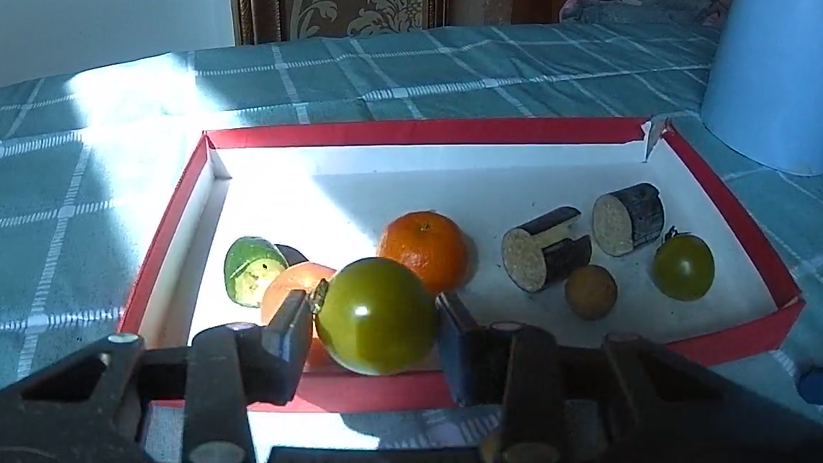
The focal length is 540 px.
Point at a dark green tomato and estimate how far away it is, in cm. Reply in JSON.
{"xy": [683, 260], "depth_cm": 23.4}
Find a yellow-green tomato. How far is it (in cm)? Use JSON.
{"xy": [375, 315], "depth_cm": 13.2}
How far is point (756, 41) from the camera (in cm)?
35.6
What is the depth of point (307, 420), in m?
0.196
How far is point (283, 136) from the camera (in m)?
0.338
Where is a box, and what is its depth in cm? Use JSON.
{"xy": [319, 191], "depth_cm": 33.0}
